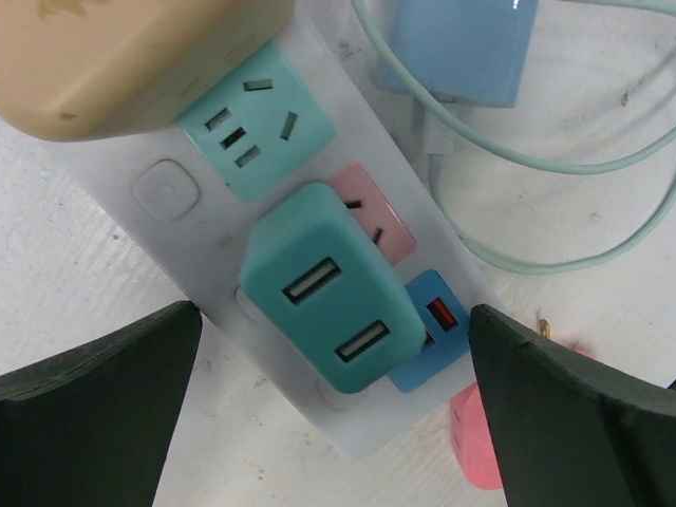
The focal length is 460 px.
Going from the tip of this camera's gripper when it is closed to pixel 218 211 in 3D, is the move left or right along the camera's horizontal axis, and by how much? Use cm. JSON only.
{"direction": "left", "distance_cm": 3.2}

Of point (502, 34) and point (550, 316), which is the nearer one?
point (502, 34)

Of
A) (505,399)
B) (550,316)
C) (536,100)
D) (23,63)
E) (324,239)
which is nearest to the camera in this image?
(23,63)

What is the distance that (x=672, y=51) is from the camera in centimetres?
16.0

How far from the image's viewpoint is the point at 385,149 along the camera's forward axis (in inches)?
5.02

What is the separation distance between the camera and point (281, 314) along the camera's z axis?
0.304 feet

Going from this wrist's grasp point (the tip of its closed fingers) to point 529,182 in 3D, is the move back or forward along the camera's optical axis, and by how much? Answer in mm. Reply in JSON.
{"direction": "forward", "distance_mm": 21}

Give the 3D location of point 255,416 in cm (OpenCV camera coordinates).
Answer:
(-3.4, 6.8, 18.9)

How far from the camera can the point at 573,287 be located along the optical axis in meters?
0.19

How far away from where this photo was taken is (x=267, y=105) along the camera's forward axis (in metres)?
0.12

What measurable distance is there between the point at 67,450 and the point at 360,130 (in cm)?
9.8

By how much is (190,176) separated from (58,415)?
6.7cm

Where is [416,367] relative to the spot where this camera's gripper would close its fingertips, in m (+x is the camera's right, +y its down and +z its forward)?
(0.028, 0.019, 0.002)

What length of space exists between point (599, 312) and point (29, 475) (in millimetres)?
199

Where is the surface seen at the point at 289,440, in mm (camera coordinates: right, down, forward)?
(-20, 80, 194)

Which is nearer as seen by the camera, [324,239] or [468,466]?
[324,239]

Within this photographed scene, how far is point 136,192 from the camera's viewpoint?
4.93 inches

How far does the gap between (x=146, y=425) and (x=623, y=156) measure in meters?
0.18

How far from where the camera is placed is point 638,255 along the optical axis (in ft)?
0.60

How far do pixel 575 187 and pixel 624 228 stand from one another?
30 mm

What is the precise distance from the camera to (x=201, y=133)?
0.12 m

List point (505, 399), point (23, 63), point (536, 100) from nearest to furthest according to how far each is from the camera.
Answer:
point (23, 63), point (505, 399), point (536, 100)

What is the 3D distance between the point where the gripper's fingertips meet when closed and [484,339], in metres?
0.05

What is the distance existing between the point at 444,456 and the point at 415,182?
13.8 cm

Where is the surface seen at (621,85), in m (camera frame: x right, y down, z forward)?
(0.103, -0.061, 0.162)

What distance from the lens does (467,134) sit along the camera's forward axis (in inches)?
5.96

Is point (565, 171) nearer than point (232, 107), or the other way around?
point (232, 107)
